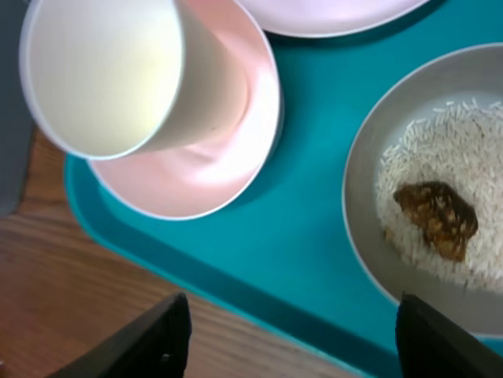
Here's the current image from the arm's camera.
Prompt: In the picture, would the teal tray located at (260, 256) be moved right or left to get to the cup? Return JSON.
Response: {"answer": "left"}

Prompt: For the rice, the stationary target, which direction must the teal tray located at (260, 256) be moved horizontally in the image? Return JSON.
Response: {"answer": "right"}

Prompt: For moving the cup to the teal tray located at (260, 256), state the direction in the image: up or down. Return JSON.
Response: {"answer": "down"}

